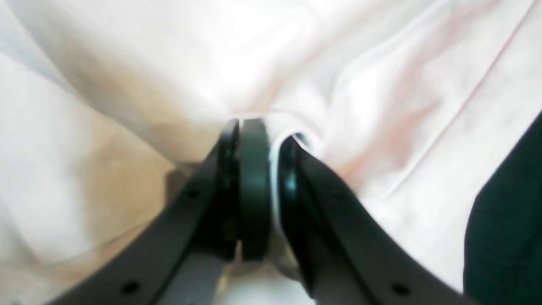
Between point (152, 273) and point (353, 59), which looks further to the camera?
point (353, 59)

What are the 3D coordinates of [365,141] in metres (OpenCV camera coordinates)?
(0.038, -0.004, 0.134)

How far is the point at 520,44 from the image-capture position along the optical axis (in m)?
0.14

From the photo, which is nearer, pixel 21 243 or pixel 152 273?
pixel 152 273

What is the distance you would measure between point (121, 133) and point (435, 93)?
4.80 inches

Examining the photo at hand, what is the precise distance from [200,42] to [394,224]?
0.336 ft

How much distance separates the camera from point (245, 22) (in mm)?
123

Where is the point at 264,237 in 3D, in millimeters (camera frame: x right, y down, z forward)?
(-2, 25, 96)

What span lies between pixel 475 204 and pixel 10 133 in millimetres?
192

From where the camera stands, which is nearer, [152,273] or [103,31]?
[152,273]

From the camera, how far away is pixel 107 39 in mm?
116

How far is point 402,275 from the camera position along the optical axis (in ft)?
0.20

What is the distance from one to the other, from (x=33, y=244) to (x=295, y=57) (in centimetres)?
12.5

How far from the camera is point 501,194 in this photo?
0.516ft

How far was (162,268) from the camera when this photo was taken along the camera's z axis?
6.1cm

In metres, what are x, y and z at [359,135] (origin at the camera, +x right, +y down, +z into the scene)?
(0.035, -0.007, 0.134)

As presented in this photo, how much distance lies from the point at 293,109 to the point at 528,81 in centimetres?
10.1

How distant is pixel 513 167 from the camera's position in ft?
0.51

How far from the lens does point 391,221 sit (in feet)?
0.44

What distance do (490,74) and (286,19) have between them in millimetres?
84

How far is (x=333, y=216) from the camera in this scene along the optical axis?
3.00 inches
